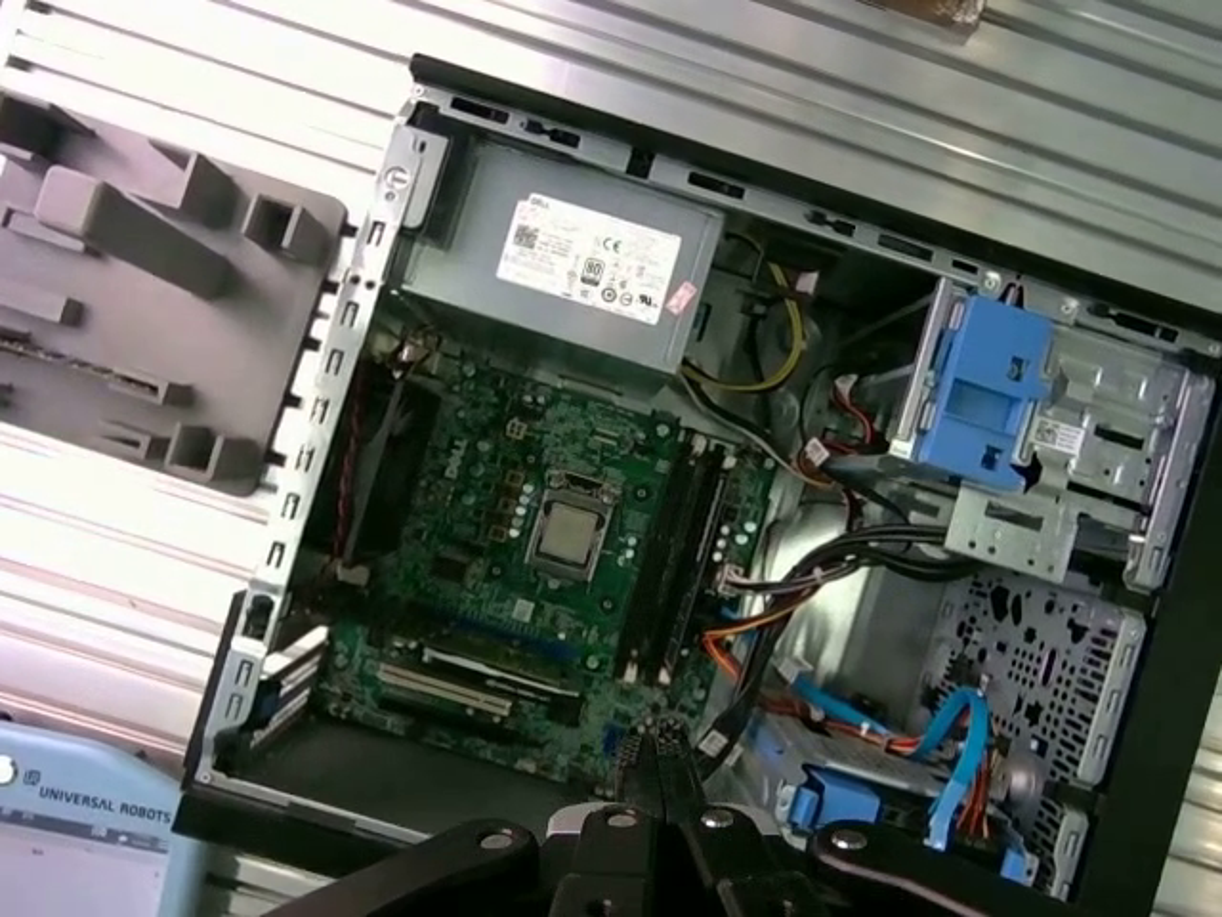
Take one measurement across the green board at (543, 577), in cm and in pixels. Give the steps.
Real size ≈ 24.1 cm
Opposite edges: (491, 759), (596, 398)
Size in the image = √((596 - 491)² + (759 - 398)²) = 376 px
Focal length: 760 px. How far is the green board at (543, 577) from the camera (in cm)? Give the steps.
Distance from the camera = focal length · real size / size in the image = 760 · 24.1 / 376 = 48.7 cm
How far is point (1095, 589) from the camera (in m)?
0.359
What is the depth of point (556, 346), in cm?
37.4
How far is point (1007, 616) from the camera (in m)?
0.452
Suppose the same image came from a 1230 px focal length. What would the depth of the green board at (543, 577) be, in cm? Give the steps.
Distance from the camera = focal length · real size / size in the image = 1230 · 24.1 / 376 = 78.8 cm
